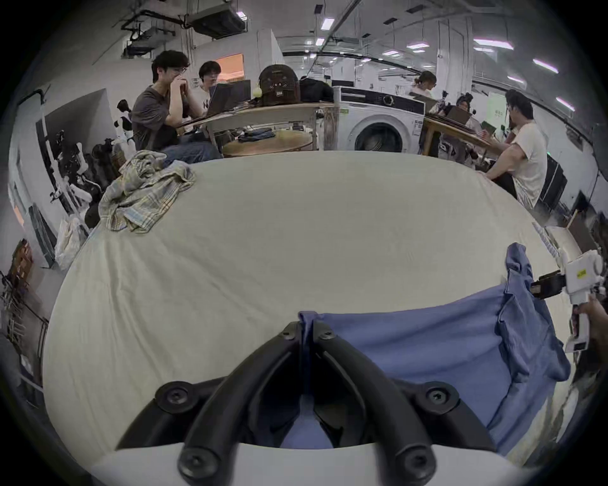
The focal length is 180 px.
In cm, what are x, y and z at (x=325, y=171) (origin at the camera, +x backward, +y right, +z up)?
(-49.2, 6.2, 20.8)

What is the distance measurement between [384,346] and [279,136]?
159.8cm

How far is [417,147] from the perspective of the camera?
977 millimetres

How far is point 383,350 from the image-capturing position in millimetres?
141

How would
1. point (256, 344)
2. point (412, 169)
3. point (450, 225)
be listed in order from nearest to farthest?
point (256, 344), point (450, 225), point (412, 169)

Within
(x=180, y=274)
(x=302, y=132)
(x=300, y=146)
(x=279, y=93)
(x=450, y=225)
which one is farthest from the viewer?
(x=302, y=132)

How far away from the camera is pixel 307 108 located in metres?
0.837

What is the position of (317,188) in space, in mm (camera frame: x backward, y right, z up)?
(-418, 31, 133)

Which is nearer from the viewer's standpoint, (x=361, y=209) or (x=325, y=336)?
(x=325, y=336)

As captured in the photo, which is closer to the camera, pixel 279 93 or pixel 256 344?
pixel 256 344

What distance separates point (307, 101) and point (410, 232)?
102.5cm

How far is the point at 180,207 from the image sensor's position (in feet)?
1.259

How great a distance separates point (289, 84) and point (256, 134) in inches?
28.23

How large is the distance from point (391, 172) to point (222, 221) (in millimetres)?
500

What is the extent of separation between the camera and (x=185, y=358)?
159 millimetres

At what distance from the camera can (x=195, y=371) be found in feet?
0.492

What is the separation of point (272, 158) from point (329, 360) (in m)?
0.634

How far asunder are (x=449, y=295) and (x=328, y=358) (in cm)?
25.1

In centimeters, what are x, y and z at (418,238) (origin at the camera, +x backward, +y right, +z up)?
(-29.3, 21.3, 1.0)

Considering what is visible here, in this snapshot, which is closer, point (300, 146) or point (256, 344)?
point (256, 344)

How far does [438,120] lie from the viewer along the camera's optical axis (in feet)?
2.698

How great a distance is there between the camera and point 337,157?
0.589 m

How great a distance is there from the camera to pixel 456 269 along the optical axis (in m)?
0.239
